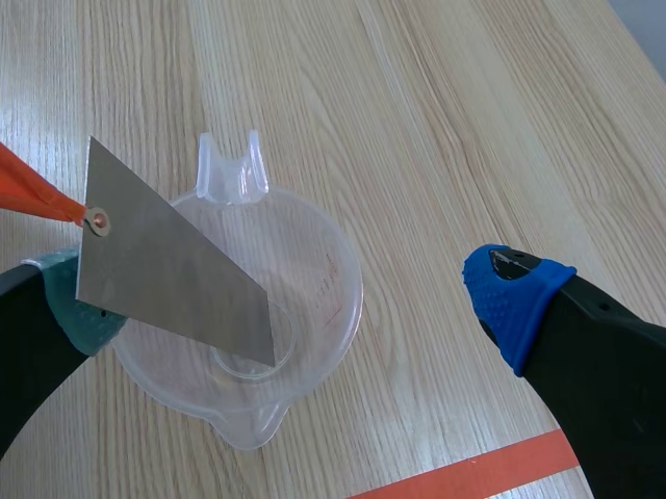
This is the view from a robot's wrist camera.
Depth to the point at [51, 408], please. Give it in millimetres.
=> That's 209 mm.
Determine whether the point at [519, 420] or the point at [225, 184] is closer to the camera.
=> Going with the point at [519, 420].
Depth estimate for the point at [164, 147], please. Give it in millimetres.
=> Close to 277 mm.
